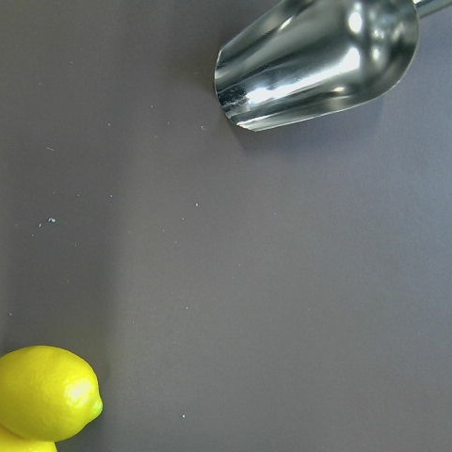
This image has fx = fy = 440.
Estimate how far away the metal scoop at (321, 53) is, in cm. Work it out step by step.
Real size ~ 15.2 cm
Endpoints: (214, 79), (418, 30)
Apparent size = sqrt((418 - 214)**2 + (79 - 30)**2) = 210 px
Distance from the camera = focal length * real size / apparent size = 440 * 15.2 / 210 = 31.8 cm
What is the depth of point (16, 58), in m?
0.347
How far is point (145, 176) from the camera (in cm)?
35.5
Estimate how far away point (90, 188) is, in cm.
35.5
